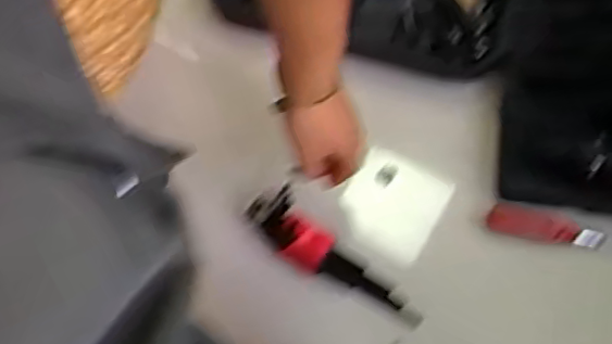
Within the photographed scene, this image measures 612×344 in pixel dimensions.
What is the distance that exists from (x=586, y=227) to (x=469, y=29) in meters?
0.238

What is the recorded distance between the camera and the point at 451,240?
2.289 ft

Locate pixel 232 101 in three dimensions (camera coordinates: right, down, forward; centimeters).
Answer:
(-8.7, -8.3, 79.4)

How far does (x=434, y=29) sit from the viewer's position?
0.720 m

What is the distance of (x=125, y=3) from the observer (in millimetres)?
477

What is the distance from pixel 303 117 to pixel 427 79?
222mm

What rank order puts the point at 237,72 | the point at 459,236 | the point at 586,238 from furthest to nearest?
the point at 237,72 → the point at 459,236 → the point at 586,238

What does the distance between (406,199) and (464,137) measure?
0.321 ft

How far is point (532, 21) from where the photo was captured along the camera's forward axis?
0.716 m

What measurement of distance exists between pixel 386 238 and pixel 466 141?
0.147 meters

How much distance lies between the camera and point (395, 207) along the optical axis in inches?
28.98

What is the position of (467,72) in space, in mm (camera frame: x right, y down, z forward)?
(162, -100, 675)

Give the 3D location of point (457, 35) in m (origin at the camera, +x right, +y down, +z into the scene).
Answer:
(0.159, -0.144, 0.709)

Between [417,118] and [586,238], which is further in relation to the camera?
[417,118]

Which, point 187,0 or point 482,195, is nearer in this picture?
point 482,195

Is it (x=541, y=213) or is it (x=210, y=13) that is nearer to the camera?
(x=541, y=213)

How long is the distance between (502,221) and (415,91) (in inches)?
6.26

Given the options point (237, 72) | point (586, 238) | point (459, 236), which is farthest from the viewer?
point (237, 72)

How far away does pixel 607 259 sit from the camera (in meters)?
0.625

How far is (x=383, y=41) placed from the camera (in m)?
0.732

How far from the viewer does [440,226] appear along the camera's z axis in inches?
27.66

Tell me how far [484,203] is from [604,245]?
0.384ft

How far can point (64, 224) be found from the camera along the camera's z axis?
190 millimetres
